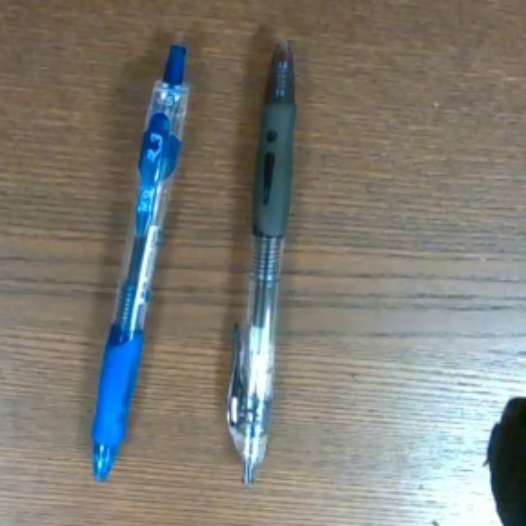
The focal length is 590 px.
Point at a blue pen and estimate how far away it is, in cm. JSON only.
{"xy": [170, 91], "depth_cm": 17.1}
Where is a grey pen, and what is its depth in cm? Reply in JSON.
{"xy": [252, 377], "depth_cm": 19.2}
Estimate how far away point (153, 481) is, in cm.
20.9
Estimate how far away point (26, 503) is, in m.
0.209
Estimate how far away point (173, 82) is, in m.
0.171
